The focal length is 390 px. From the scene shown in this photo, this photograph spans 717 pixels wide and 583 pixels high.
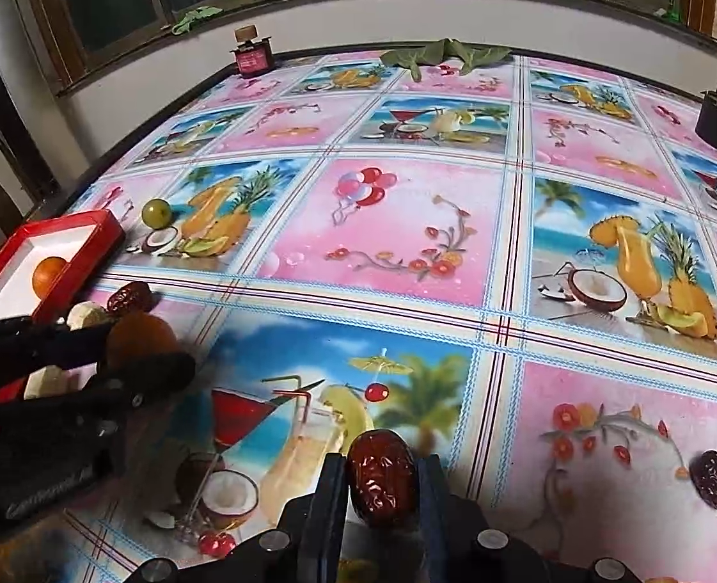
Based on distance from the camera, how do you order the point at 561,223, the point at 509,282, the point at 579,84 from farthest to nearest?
the point at 579,84 → the point at 561,223 → the point at 509,282

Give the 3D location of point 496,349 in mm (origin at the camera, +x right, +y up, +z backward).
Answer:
(60, -24, -163)

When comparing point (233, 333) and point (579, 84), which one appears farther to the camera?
point (579, 84)

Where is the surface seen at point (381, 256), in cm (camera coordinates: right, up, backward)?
(1.2, 1.9, -21.2)

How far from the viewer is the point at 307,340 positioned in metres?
0.18

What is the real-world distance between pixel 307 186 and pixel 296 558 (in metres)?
0.25

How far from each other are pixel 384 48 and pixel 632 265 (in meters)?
0.54

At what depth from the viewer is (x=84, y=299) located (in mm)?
244

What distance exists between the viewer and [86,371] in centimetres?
19.5

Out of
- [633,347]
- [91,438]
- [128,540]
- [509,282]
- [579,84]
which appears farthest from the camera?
[579,84]

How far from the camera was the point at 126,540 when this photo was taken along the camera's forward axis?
12.4cm

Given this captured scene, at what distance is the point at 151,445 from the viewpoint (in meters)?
0.15

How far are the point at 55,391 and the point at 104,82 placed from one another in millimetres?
1936

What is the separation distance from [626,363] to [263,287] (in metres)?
0.19

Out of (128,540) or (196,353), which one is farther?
(196,353)

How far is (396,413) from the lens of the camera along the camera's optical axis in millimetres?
150

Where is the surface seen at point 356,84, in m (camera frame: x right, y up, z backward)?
(-0.005, 0.257, -0.437)

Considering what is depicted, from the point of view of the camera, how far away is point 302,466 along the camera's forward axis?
0.14 meters

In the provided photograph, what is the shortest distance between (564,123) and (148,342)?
37.1 centimetres

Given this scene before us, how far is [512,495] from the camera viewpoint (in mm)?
120

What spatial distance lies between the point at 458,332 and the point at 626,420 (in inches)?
3.36

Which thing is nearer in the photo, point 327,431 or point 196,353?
point 327,431

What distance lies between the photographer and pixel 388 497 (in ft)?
0.32
